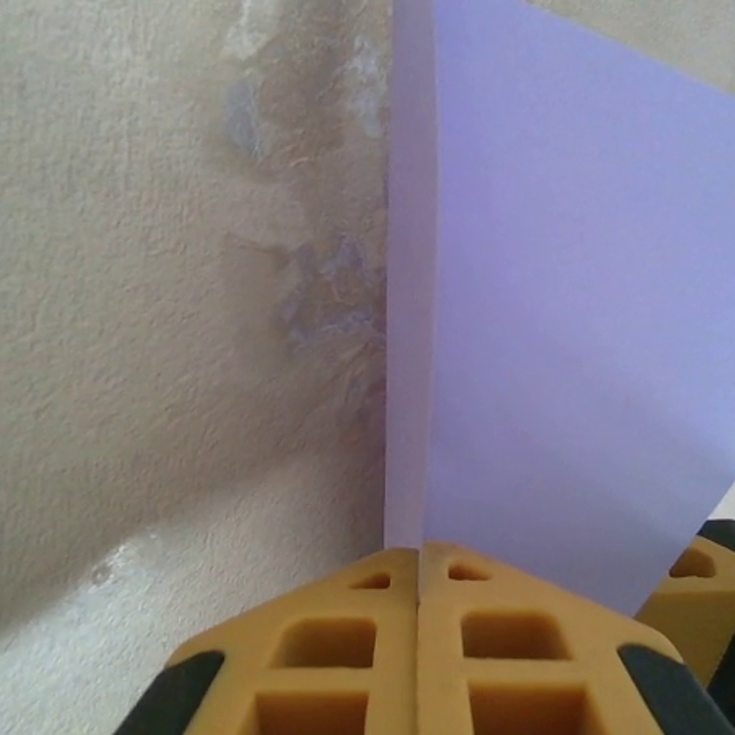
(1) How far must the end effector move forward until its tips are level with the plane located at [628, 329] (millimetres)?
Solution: About 22 mm
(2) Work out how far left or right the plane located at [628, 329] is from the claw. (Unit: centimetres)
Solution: 3.4 cm to the right
